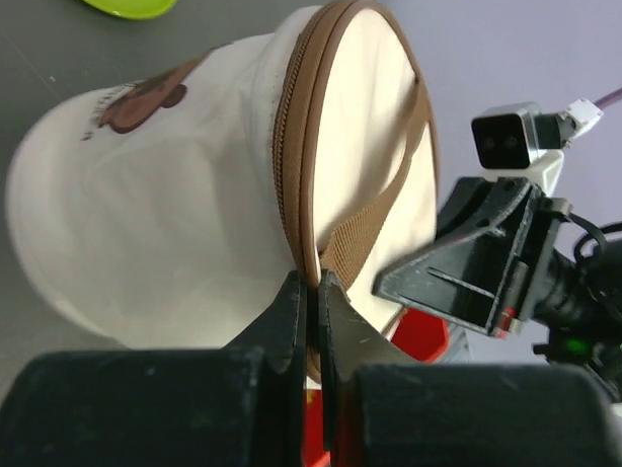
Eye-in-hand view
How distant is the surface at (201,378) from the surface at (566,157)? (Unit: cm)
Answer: 79 cm
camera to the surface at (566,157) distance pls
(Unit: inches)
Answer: 26 in
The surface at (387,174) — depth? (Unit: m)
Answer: 0.20 m
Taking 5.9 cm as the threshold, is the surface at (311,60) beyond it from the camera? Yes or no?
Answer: yes
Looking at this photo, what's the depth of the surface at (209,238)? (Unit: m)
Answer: 0.16 m
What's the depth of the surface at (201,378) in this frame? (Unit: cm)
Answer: 3 cm
